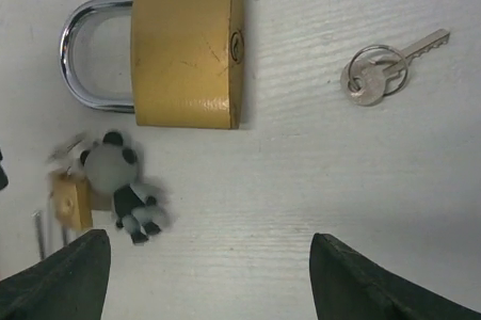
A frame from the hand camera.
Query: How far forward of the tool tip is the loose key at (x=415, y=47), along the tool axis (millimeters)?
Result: 73 mm.
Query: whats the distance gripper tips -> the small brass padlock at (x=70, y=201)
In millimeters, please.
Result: 115 mm.
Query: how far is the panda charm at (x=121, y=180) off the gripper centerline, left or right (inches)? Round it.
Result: Left 2 in.
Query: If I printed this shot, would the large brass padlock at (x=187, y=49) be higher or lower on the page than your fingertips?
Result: Higher.
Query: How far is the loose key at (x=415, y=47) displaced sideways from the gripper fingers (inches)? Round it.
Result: Right 3 in.
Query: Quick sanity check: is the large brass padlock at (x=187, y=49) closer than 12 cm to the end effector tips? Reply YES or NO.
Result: YES.
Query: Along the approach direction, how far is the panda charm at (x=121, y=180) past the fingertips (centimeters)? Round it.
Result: 7 cm.
